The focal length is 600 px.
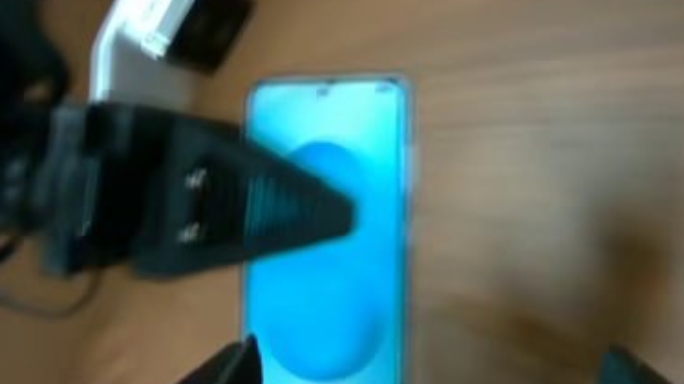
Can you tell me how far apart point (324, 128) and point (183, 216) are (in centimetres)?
6.2

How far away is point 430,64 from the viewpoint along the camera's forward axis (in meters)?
0.417

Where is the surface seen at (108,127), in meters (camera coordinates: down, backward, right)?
(-0.024, -0.226, -0.083)

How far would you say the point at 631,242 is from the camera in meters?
0.245

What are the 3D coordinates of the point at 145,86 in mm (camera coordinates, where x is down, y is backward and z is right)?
(-43, -253, -79)

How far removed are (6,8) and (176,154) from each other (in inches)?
4.08

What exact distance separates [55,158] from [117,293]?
70.3cm

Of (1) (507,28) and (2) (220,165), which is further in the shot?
(1) (507,28)

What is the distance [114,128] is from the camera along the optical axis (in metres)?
0.226

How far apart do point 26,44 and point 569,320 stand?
0.875 ft

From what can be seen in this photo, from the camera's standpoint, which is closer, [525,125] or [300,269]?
[300,269]

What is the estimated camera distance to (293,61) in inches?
24.99

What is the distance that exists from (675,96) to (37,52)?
0.283m

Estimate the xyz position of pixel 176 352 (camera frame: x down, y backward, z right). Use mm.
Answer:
(159, -635, -162)

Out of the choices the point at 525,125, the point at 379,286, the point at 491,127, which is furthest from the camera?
the point at 491,127

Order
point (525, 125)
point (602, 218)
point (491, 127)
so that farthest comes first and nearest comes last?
point (491, 127), point (525, 125), point (602, 218)

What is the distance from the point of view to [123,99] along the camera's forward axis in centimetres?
24.9

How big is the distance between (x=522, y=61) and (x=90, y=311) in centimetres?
80.7

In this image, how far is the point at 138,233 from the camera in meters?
0.236

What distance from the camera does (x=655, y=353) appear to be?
223 millimetres

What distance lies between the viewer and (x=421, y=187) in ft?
1.253

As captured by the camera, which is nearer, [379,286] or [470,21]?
[379,286]

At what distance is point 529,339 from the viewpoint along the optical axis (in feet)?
0.904
